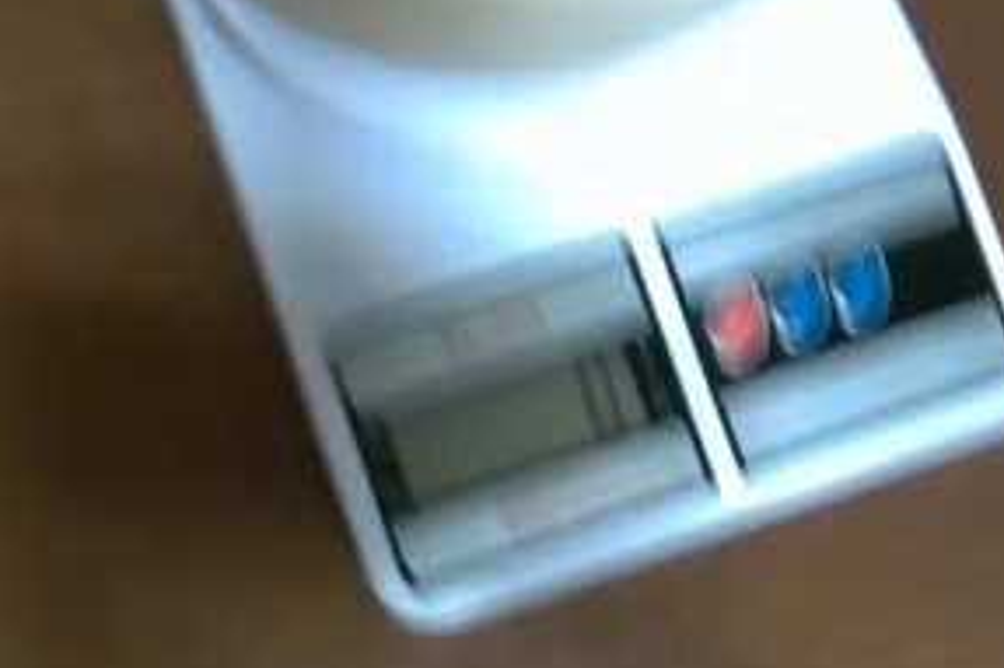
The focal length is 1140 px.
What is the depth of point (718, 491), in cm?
23.3
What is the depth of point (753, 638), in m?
0.24
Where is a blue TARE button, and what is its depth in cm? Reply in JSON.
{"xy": [862, 274], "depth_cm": 23.9}
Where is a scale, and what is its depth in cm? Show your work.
Location: (638, 274)
Opposite edges: (263, 281), (921, 54)
Size in pixels = sqrt((921 - 263)^2 + (281 - 54)^2) = 696 px
True size ≈ 15.2 cm
Depth = focal length * true size / size in pixels = 1140 * 15.2 / 696 = 24.9 cm
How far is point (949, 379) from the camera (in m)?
0.24
